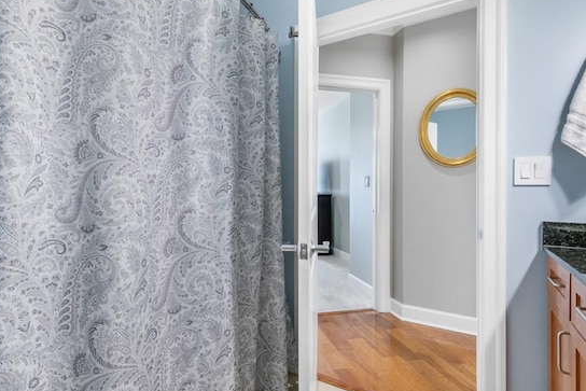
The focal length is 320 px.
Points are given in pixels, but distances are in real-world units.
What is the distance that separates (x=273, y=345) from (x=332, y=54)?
2.38 m

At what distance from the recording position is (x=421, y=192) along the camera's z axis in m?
2.75

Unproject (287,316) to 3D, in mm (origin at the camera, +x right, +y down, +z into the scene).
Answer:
(-37, 657, 1736)

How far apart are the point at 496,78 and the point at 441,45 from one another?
4.78 ft

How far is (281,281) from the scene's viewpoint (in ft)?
5.40

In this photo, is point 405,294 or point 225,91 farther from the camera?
point 405,294

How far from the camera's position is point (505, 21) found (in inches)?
54.4

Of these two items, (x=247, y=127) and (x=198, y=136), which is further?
(x=247, y=127)

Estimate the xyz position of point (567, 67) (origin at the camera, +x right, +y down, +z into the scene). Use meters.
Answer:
(1.07, -0.50, 1.32)

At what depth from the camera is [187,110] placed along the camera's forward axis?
1.08 metres

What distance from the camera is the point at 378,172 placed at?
2963 mm

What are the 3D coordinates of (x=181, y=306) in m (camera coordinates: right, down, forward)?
(-0.39, 0.39, 1.09)

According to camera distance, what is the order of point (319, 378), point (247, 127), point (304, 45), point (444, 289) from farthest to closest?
point (444, 289) → point (319, 378) → point (247, 127) → point (304, 45)

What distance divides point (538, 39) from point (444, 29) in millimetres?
1452

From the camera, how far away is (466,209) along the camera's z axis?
258cm

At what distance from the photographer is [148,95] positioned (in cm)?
95

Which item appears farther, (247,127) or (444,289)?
(444,289)

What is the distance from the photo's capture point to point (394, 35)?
293 cm

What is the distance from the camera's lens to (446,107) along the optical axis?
105 inches

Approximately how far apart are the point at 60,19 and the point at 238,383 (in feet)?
4.45

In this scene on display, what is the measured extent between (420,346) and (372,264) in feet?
2.98

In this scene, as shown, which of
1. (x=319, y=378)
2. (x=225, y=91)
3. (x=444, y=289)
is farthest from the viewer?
(x=444, y=289)

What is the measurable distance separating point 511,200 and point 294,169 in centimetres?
105
